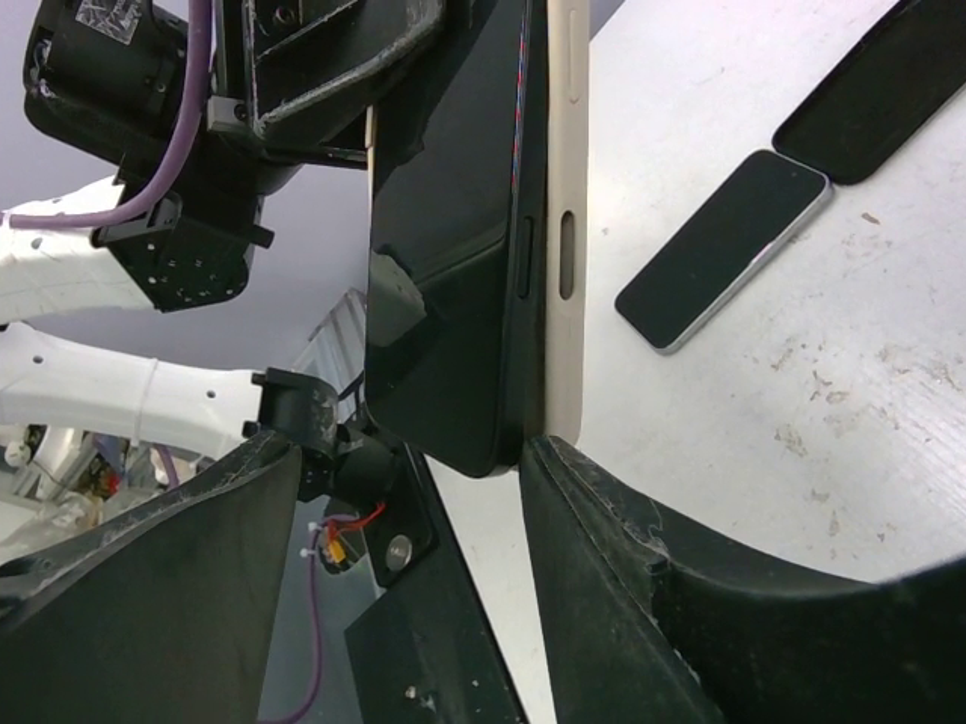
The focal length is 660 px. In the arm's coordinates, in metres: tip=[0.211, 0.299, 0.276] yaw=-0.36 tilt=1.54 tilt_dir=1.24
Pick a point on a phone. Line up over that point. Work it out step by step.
Phone: at (458, 257)
Spot straight below the gripper: (842, 650)
Gap right in the picture ~ 0.026 m, ignoring height (the point only appears left of the landing spot because of the viewpoint)
Gap up in the picture ~ 0.034 m
Picture right, in the arm's axes = (cos(yaw), sin(yaw)) = (cos(-0.36), sin(-0.36)) = (0.936, -0.352)
Picture up, in the arm's axes = (-sin(yaw), cos(yaw)) = (0.352, 0.936)
Move = gap right * picture right + gap up * picture up = 0.026 * (0.936, -0.352) + 0.034 * (0.352, 0.936) = (0.036, 0.023) m
Target = tip + move = (0.211, 0.299) + (0.036, 0.023) = (0.247, 0.322) m
Distance to move = sqrt(0.036**2 + 0.023**2) = 0.043 m
Already lined up (within 0.02 m)? 0.043 >= 0.02, so no
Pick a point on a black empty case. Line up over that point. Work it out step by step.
Black empty case: at (909, 68)
Spot straight below the gripper: (842, 650)
Gap right in the picture ~ 0.155 m
Gap up in the picture ~ 0.303 m
Picture right, in the arm's axes = (cos(yaw), sin(yaw)) = (cos(-0.36), sin(-0.36)) = (0.936, -0.352)
Picture up, in the arm's axes = (-sin(yaw), cos(yaw)) = (0.352, 0.936)
Move = gap right * picture right + gap up * picture up = 0.155 * (0.936, -0.352) + 0.303 * (0.352, 0.936) = (0.252, 0.229) m
Target = tip + move = (0.211, 0.299) + (0.252, 0.229) = (0.463, 0.528) m
Distance to move = sqrt(0.252**2 + 0.229**2) = 0.341 m
Already lined up (within 0.02 m)? 0.341 >= 0.02, so no
